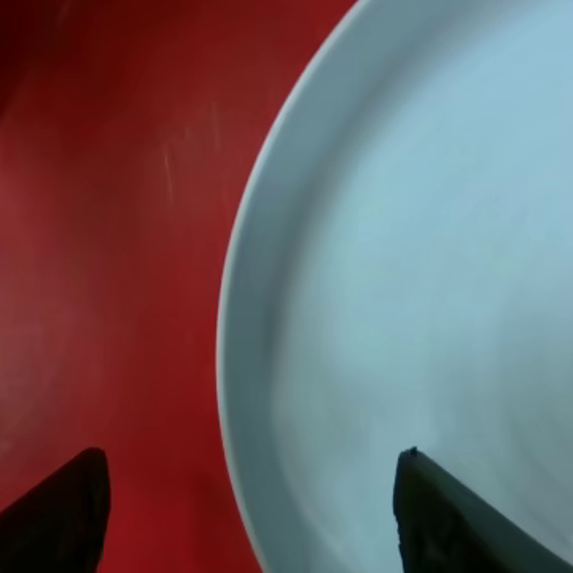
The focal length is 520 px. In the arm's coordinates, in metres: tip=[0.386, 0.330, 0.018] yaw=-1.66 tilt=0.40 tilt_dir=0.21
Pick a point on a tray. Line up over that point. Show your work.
Tray: at (34, 319)
Going straight down, the gripper lands at: (257, 452)
Offset right in the picture ≈ -0.060 m
Offset up in the picture ≈ 0.025 m
Picture right, in the arm's axes = (cos(yaw), sin(yaw)) = (cos(-1.66), sin(-1.66)) = (-0.089, -0.996)
Picture up, in the arm's axes = (-sin(yaw), cos(yaw)) = (0.996, -0.089)
Move = offset right · picture right + offset up · picture up = -0.060 · (-0.089, -0.996) + 0.025 · (0.996, -0.089) = (0.030, 0.058) m
New position = tip + move = (0.386, 0.330) + (0.030, 0.058) = (0.416, 0.388) m
Distance to move = √(0.030² + 0.058²) = 0.065 m
Lined up to begin with (within 0.02 m)? 0.065 ≥ 0.02, so no
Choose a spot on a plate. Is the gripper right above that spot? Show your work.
Plate: at (511, 287)
Going straight down, the gripper lands at: (257, 452)
Offset right in the picture ≈ 0.053 m
Offset up in the picture ≈ 0.034 m
Picture right, in the arm's axes = (cos(yaw), sin(yaw)) = (cos(-1.66), sin(-1.66)) = (-0.089, -0.996)
Picture up, in the arm's axes = (-sin(yaw), cos(yaw)) = (0.996, -0.089)
Move = offset right · picture right + offset up · picture up = 0.053 · (-0.089, -0.996) + 0.034 · (0.996, -0.089) = (0.029, -0.056) m
New position = tip + move = (0.386, 0.330) + (0.029, -0.056) = (0.415, 0.274) m
Distance to move = √(0.029² + (-0.056)²) = 0.063 m
Lined up (within 0.02 m)? 0.063 ≥ 0.02, so no
